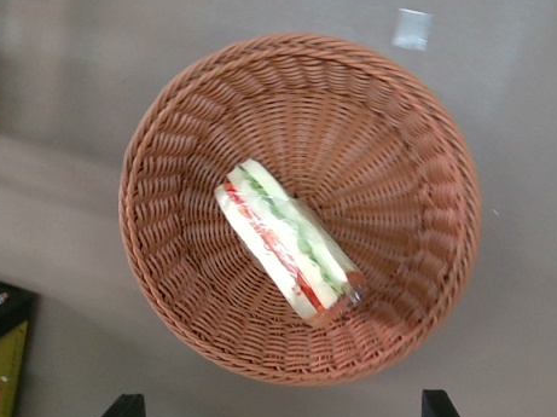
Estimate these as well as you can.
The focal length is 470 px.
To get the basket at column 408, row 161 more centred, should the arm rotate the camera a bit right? Yes
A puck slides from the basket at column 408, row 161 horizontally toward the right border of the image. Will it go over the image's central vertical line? No
